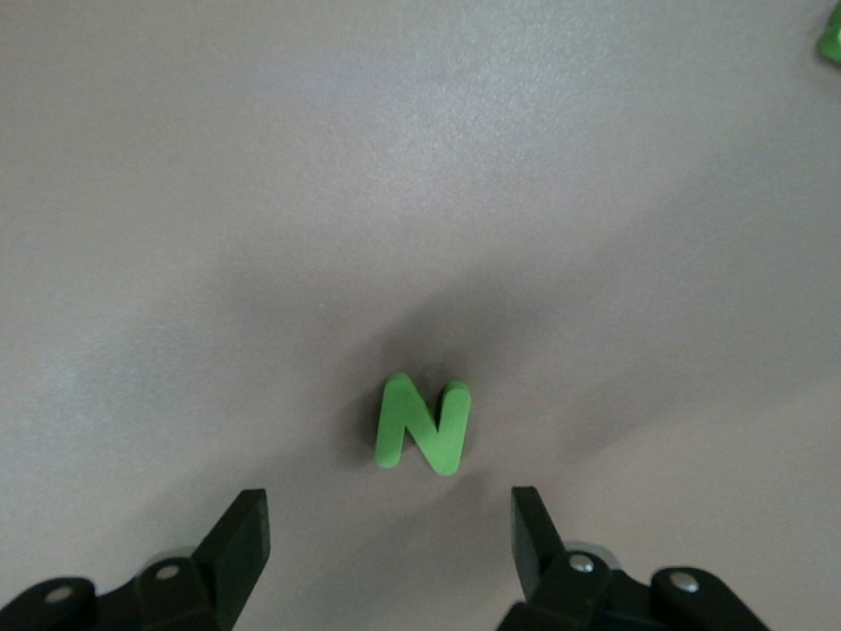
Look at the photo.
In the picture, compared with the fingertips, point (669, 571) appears lower.
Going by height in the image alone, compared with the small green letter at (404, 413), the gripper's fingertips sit lower.
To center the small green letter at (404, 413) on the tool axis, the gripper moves 0.4 cm right and 2.6 cm up.
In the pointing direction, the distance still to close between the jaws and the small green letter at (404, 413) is 1 centimeter.
